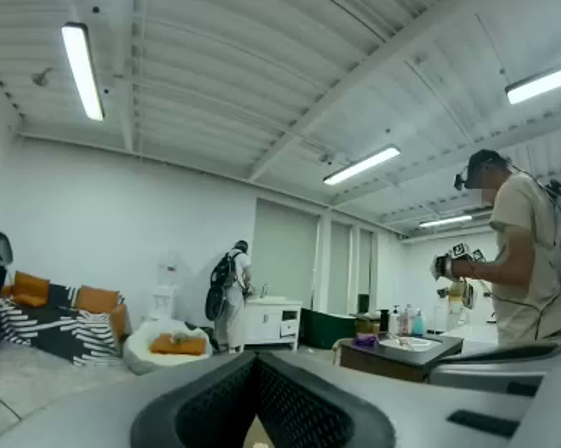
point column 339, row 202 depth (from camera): 4.234 metres
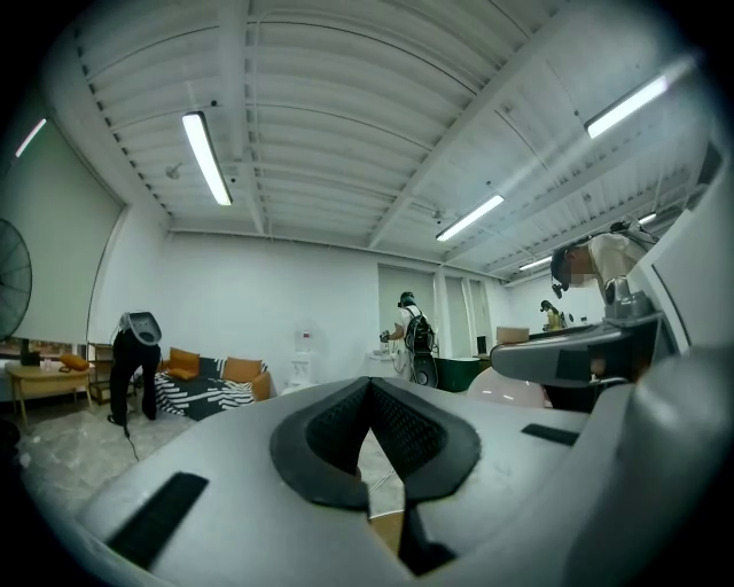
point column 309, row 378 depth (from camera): 2.042 metres
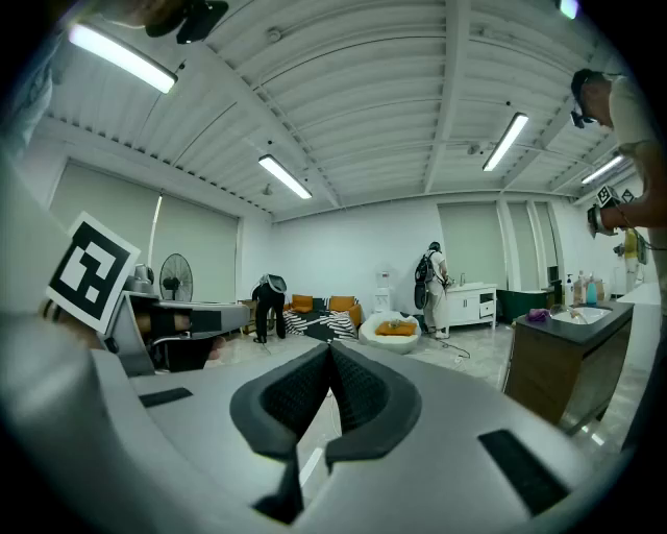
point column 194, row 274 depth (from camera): 2.288 metres
